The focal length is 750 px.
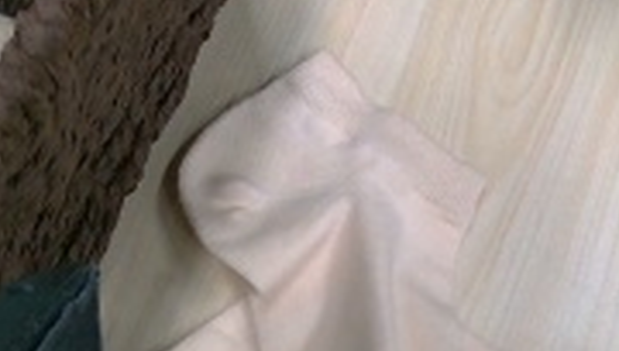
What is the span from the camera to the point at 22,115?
0.106 m

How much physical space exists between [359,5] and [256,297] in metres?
0.105

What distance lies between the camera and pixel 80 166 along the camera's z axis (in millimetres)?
155

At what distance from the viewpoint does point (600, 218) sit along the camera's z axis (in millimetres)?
246

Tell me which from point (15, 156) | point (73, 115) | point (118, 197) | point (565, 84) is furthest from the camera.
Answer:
point (565, 84)

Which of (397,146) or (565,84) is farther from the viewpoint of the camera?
(565,84)

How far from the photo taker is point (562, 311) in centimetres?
23.2

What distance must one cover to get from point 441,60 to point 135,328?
5.19 inches

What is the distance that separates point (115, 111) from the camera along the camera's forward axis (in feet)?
0.557

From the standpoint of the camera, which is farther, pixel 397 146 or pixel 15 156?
pixel 397 146

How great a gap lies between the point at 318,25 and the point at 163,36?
0.254ft

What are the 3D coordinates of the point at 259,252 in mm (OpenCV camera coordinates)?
(-15, 23, 219)

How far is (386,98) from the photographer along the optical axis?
245 millimetres

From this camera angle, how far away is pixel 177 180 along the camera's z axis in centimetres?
22.3

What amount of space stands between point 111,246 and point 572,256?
0.473 feet

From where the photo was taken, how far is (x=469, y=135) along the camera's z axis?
24.6 cm

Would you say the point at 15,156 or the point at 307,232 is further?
the point at 307,232

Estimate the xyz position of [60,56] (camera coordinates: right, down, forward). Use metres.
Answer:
(-0.035, -0.017, 0.109)

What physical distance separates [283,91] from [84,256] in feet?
0.270

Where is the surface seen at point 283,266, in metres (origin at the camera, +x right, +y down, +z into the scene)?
(-0.008, 0.027, 0.219)

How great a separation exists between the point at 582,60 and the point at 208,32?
131 millimetres

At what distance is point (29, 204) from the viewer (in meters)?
0.123

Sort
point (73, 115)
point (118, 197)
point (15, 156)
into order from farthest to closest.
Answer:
1. point (118, 197)
2. point (73, 115)
3. point (15, 156)
